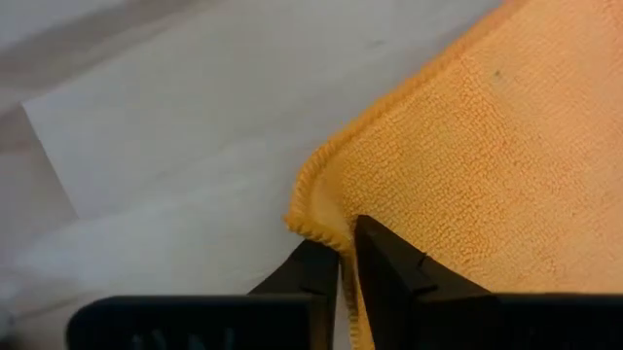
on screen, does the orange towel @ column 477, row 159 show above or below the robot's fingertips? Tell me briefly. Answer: In the image, the orange towel @ column 477, row 159 is above the robot's fingertips.
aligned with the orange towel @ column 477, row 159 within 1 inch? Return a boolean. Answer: false
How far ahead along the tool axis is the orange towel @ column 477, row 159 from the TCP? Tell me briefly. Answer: Around 0.3 inches forward.
